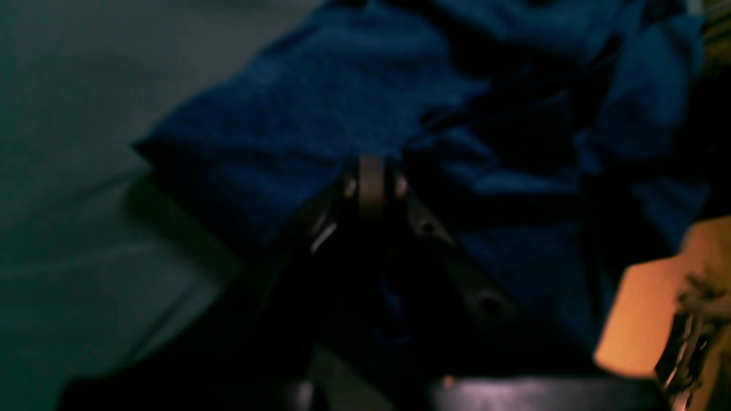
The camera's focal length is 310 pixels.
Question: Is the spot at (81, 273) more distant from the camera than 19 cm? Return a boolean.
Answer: false

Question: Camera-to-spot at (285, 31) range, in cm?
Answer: 13.2 cm

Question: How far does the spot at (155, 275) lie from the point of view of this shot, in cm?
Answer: 10.3 cm

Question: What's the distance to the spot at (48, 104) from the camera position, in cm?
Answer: 9.8 cm

